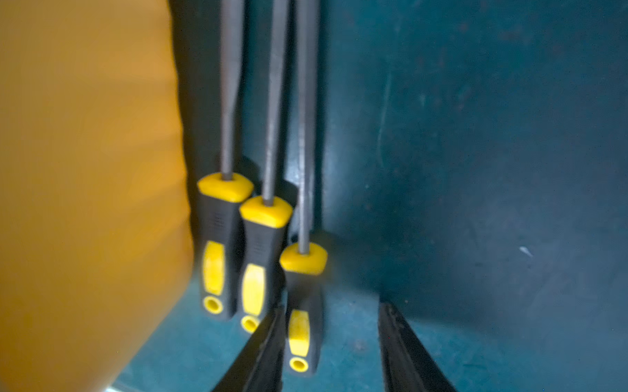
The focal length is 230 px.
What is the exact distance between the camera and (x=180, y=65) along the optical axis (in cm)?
8.1

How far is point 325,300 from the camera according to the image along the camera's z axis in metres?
0.10

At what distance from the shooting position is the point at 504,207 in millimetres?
75

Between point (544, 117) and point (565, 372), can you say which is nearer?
point (544, 117)

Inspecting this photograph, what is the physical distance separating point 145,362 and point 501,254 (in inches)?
8.39

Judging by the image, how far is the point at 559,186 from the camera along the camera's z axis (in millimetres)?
69

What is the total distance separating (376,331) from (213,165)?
0.318 ft

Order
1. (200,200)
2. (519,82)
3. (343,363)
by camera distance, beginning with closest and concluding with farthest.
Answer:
1. (519,82)
2. (200,200)
3. (343,363)

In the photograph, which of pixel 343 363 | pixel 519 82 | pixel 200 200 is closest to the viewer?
pixel 519 82

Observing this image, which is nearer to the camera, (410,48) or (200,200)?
(410,48)

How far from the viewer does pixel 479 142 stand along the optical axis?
0.228 ft

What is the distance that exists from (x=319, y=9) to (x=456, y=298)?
106mm

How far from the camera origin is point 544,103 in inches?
2.46

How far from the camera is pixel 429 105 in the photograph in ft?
0.23

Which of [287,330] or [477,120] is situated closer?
[477,120]

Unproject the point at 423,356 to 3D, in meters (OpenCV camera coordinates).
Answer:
(0.031, 0.043, 0.066)

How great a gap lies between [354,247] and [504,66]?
0.07 m

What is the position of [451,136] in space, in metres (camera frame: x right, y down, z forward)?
(0.043, -0.017, 0.070)

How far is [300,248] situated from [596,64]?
3.81 inches

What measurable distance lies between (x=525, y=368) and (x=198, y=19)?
0.17 meters

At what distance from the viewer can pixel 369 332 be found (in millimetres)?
106

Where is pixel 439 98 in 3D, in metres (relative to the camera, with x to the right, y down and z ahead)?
(0.037, -0.027, 0.067)

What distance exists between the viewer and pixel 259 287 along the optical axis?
0.292ft
